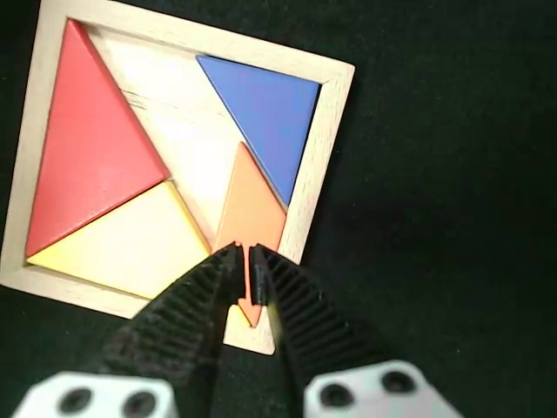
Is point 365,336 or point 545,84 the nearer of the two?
point 365,336

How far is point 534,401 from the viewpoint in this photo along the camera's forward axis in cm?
17.1

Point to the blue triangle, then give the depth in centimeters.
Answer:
(270,112), 15.7 centimeters

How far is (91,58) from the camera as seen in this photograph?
15.6cm

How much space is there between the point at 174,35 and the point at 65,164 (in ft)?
0.225

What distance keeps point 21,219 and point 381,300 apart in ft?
0.511

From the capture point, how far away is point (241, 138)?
16.1cm

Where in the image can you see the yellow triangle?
(130, 243)

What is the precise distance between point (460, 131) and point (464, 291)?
66 mm

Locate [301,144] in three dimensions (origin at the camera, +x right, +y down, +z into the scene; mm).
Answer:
(11, -23, 158)

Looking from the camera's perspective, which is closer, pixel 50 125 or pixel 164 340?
pixel 164 340

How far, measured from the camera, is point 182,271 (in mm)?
169

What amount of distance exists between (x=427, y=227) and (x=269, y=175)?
0.224 feet

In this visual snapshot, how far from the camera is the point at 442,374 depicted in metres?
0.172

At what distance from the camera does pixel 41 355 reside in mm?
179

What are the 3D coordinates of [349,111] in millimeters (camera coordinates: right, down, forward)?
(30, -36, 157)

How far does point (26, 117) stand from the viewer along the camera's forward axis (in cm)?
16.1

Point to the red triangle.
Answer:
(97, 149)

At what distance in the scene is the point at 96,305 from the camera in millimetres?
171

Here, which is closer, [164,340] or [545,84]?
[164,340]
